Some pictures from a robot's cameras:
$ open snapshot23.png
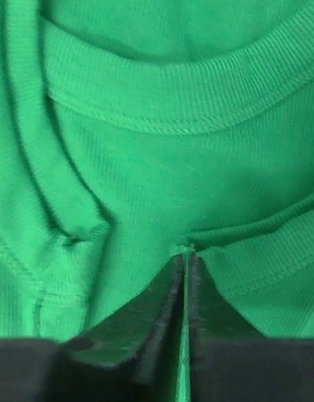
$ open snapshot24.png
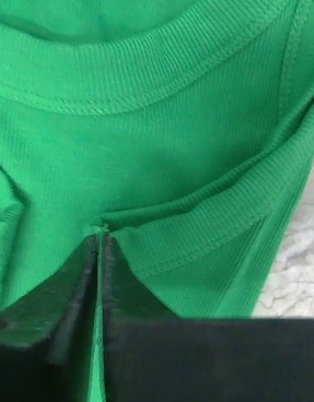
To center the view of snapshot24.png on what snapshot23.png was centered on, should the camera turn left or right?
left

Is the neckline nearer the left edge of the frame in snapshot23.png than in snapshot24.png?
no

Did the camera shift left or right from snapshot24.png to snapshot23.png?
left

